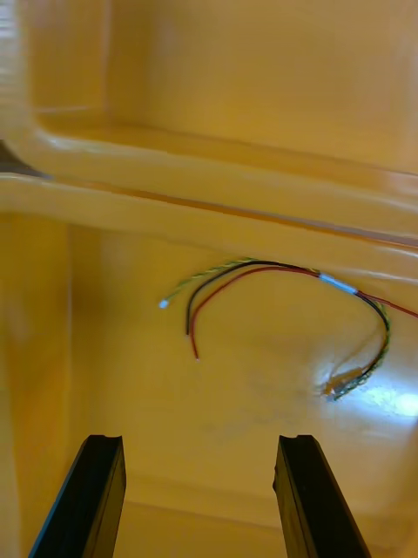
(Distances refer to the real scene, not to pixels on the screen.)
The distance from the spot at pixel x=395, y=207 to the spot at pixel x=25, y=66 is 13.5 centimetres.
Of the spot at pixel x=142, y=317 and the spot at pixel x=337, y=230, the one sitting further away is the spot at pixel x=142, y=317.
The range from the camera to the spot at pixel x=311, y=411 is 24.5 centimetres.
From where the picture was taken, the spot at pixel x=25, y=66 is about 11.1 centimetres away.
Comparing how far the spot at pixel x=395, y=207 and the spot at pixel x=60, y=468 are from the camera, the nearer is the spot at pixel x=395, y=207.
